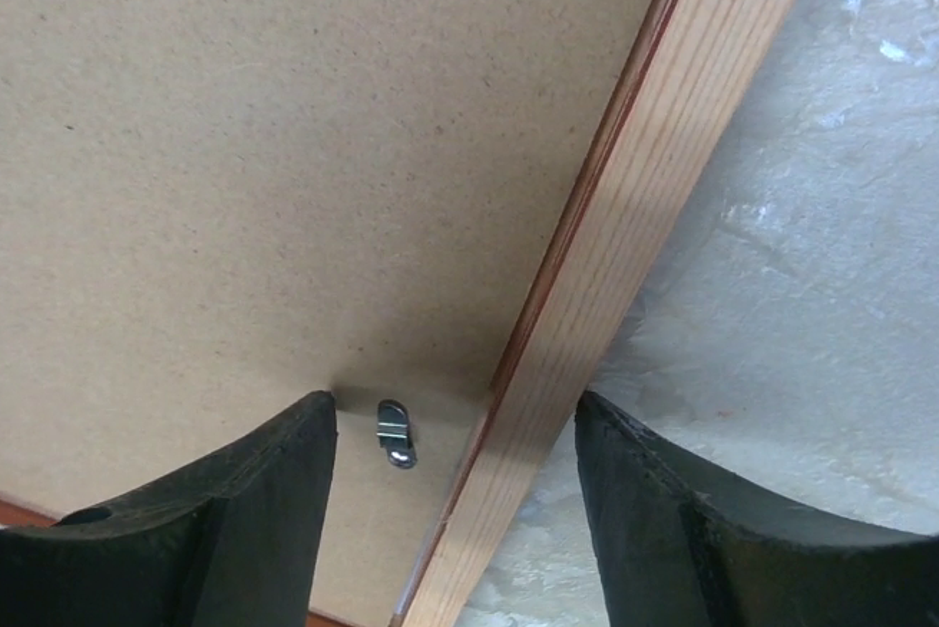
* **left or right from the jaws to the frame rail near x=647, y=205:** right
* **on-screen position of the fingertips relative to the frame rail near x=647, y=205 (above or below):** below
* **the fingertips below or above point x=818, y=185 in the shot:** below
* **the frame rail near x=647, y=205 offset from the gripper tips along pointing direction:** 5 mm
